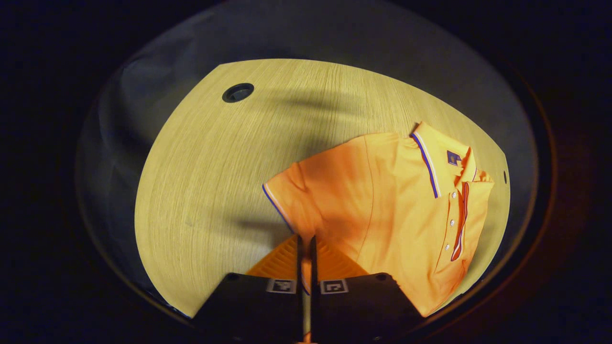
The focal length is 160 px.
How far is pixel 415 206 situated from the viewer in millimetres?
148

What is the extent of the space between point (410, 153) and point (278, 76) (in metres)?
0.246

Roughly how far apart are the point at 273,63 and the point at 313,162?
246 mm

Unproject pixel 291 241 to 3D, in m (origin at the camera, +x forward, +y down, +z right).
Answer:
(0.122, 0.067, -0.013)

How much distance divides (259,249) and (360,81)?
31.9 cm

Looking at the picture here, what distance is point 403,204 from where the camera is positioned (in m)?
0.149

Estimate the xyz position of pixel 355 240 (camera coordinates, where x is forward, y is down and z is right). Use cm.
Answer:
(13.9, 7.8, 5.1)

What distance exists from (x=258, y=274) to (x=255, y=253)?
0.269ft

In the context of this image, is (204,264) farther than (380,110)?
No

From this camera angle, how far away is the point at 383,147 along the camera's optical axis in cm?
17.0

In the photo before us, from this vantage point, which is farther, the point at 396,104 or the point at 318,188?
the point at 396,104

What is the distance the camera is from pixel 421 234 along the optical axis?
5.35 inches

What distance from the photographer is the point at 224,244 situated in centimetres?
14.5

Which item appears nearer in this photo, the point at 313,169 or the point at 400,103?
the point at 313,169

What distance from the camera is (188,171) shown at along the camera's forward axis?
0.547 ft

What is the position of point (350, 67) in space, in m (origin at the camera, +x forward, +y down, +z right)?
(0.218, -0.236, 0.085)

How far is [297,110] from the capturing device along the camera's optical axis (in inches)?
7.42

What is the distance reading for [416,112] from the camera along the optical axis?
0.196 metres

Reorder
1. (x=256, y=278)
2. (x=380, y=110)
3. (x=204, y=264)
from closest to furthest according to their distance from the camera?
(x=256, y=278)
(x=204, y=264)
(x=380, y=110)

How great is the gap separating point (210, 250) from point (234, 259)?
36 millimetres

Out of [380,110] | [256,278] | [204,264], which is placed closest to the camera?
[256,278]

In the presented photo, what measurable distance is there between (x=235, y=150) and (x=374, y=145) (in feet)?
0.560

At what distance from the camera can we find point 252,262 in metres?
0.140
